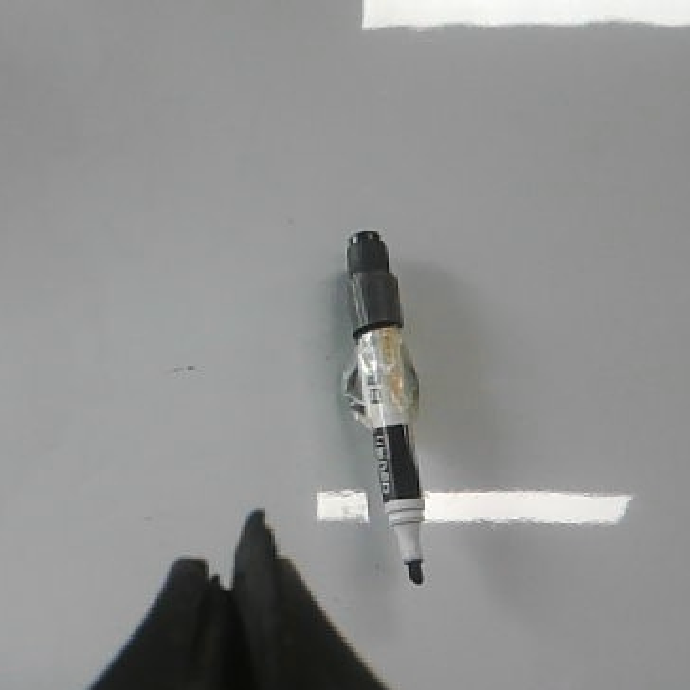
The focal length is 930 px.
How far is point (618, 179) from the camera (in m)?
0.390
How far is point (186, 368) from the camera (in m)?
0.379
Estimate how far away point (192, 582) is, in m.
0.113
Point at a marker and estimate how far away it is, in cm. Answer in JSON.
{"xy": [380, 378], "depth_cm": 35.2}
